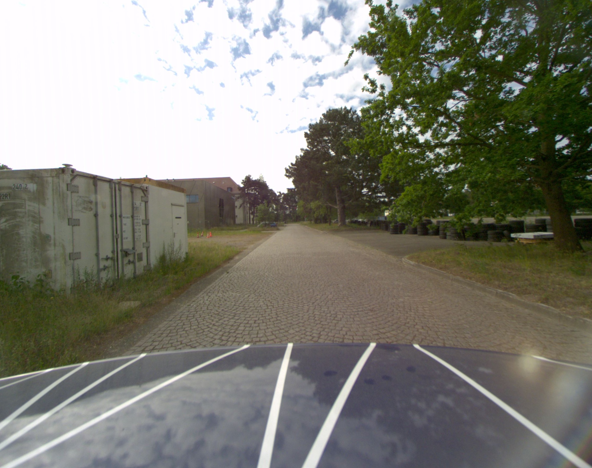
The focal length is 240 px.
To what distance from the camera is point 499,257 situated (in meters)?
6.91

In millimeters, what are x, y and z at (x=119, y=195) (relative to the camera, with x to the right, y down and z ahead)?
(-4246, -928, 5749)

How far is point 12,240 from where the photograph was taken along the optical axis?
432 centimetres

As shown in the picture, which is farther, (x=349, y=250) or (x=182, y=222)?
(x=349, y=250)

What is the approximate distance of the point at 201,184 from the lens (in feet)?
158

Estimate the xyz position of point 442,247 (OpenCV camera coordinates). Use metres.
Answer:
(7.41, 0.66, 12.66)

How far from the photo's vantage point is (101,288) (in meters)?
5.17

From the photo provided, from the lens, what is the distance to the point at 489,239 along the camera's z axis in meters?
13.7

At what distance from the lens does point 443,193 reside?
9.31 meters

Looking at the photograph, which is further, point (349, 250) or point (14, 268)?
point (349, 250)

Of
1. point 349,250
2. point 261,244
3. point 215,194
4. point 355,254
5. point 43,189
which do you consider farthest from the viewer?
point 215,194

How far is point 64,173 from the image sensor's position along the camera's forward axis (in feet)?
14.1

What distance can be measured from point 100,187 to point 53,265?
5.76ft

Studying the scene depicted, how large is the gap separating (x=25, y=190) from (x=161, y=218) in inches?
131

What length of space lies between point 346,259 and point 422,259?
2.84m

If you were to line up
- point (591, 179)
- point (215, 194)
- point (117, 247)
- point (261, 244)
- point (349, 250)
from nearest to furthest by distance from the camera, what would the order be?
point (117, 247), point (591, 179), point (349, 250), point (261, 244), point (215, 194)

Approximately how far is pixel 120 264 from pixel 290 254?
705cm

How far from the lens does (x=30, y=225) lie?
4.31 m

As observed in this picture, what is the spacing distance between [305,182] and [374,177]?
1039 centimetres

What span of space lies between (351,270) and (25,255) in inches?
305

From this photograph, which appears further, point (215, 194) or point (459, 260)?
point (215, 194)

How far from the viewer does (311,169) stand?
28238mm

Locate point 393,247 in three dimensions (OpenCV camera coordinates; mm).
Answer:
(5141, 724, 13157)
